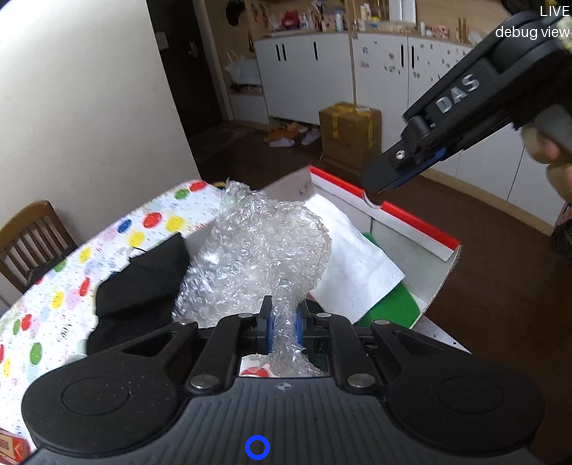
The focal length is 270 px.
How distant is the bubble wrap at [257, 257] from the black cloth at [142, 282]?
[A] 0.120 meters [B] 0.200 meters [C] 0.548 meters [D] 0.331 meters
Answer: A
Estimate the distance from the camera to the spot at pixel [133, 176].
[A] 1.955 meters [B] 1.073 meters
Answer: B
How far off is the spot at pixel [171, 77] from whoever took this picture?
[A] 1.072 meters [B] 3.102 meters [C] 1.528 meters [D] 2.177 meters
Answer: D
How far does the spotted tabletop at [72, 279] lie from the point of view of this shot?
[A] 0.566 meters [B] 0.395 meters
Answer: B
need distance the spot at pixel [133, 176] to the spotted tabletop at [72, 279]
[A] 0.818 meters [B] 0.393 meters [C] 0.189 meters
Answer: A
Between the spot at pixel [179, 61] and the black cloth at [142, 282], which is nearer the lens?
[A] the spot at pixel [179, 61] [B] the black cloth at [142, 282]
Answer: B
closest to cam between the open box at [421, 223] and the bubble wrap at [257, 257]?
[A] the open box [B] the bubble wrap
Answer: B
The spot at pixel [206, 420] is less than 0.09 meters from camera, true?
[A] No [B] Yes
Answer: B
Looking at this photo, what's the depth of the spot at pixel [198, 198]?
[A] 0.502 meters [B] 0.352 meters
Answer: A
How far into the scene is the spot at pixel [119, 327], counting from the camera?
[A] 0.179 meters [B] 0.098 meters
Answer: A
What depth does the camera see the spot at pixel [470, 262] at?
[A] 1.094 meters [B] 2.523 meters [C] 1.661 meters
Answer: A
